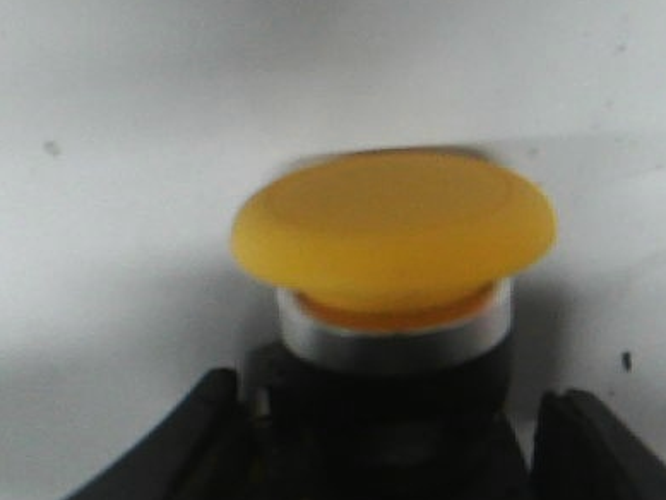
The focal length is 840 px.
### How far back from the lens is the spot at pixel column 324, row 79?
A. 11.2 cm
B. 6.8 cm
A

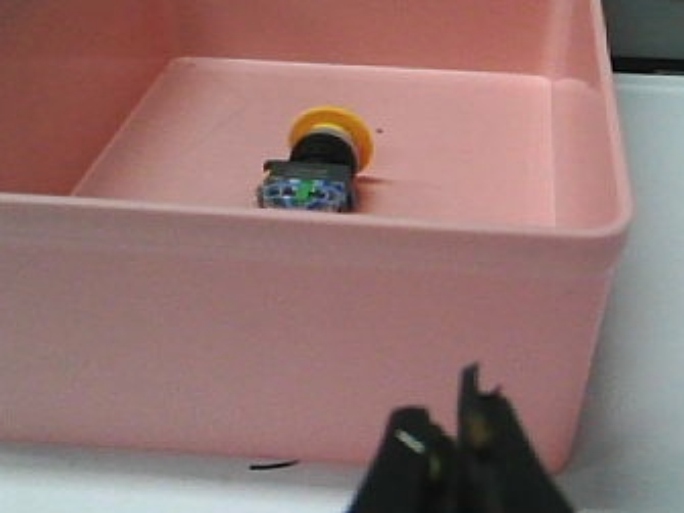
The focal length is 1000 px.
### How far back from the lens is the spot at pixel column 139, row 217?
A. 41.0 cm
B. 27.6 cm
B

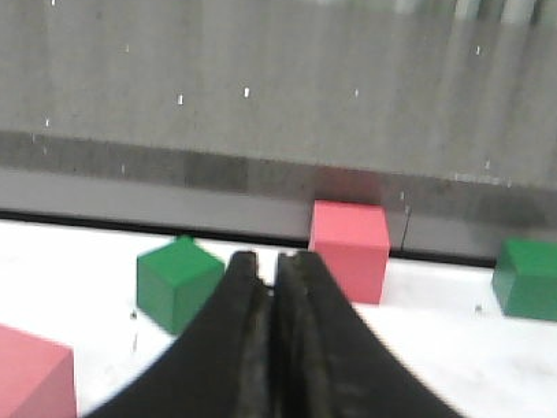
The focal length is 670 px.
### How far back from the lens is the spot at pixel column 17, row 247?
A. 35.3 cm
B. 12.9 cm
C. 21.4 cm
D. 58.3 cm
D

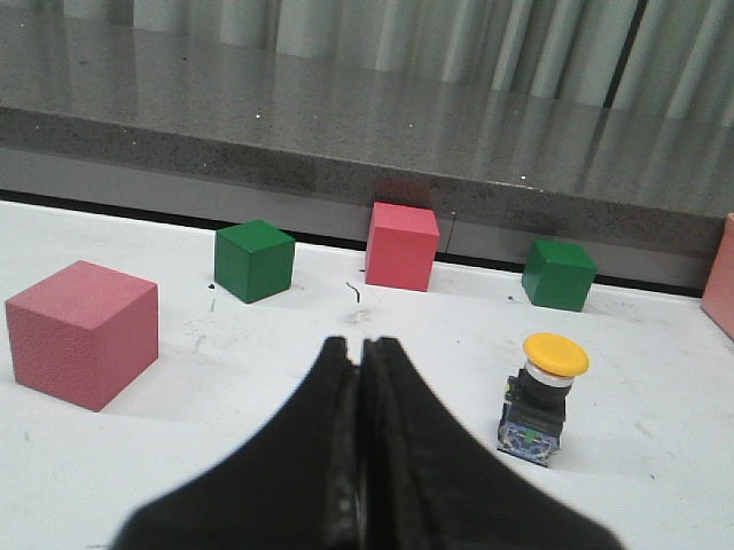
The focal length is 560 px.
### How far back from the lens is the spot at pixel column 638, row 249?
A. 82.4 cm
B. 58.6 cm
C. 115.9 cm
B

